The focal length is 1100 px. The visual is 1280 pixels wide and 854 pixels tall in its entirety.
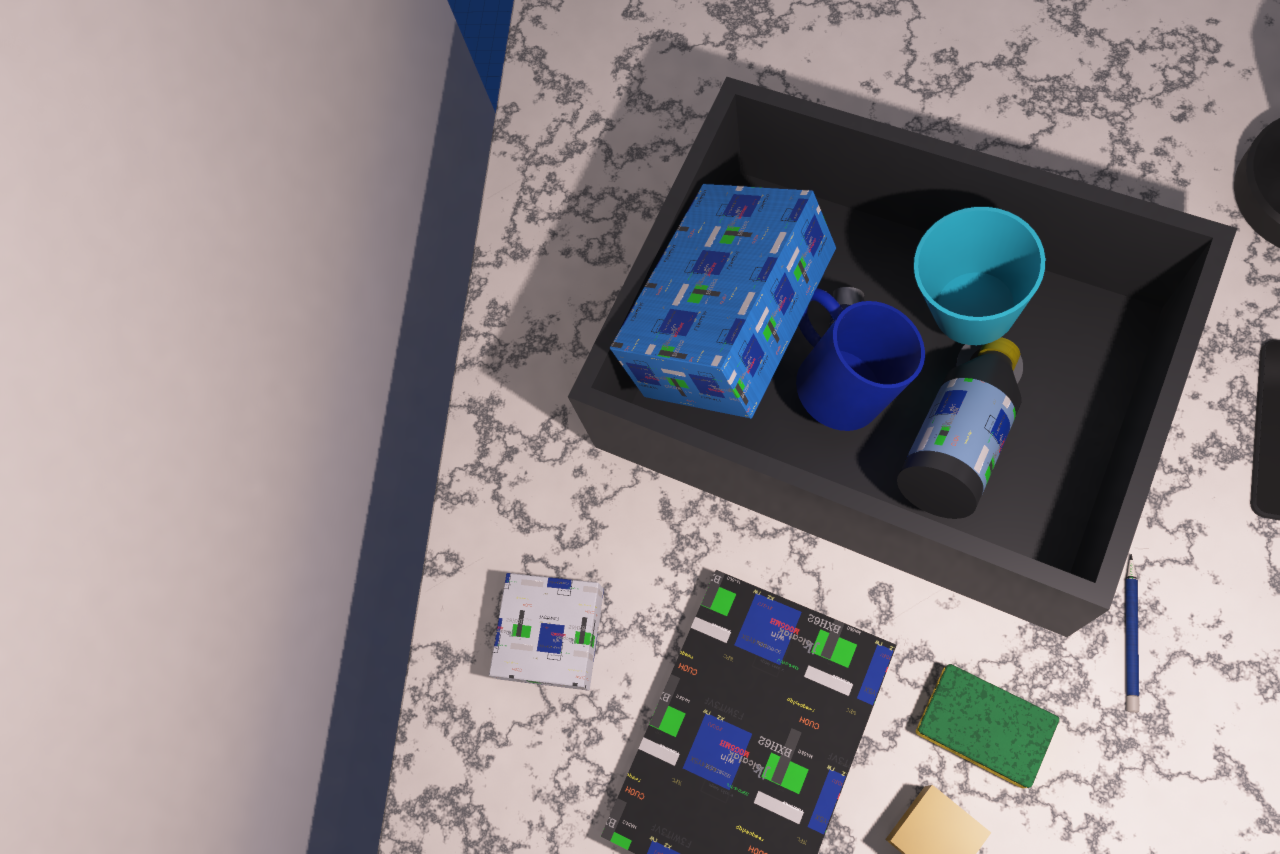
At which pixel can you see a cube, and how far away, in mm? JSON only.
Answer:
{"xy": [937, 827], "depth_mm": 752}

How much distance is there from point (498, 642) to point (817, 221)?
0.41 m

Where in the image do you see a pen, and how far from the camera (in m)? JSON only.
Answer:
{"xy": [1132, 639], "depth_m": 0.813}

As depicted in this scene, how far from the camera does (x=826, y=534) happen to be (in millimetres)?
859

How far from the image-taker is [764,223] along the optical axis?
0.81m

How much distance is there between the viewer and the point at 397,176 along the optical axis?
3.574 feet

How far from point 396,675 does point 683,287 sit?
0.57 meters

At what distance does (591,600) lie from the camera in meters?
0.86

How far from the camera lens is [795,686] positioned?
82.1cm

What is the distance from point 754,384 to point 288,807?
0.53 m

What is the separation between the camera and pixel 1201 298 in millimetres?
777

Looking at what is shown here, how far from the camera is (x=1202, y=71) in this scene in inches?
38.20

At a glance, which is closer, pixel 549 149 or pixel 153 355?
pixel 153 355

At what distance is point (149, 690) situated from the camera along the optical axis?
71.5 centimetres

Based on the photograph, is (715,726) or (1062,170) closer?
(715,726)

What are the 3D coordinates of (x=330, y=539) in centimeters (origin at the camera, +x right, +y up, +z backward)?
(-27.5, -10.0, -97.5)

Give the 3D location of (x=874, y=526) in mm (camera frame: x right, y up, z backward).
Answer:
(166, -70, -778)

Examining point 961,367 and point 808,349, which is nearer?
point 961,367

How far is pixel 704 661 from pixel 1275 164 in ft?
2.02
